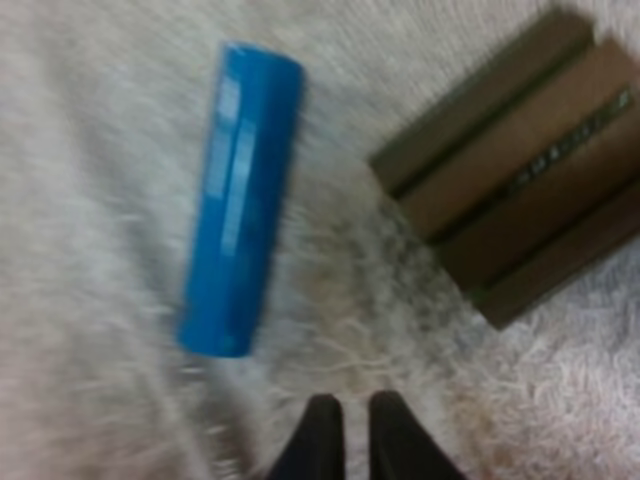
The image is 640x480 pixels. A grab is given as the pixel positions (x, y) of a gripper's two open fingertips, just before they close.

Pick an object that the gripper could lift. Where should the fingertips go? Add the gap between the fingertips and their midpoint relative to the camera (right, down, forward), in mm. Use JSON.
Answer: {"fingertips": [[168, 189], [330, 226]], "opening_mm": 40, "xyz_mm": [-19, -10, 138]}

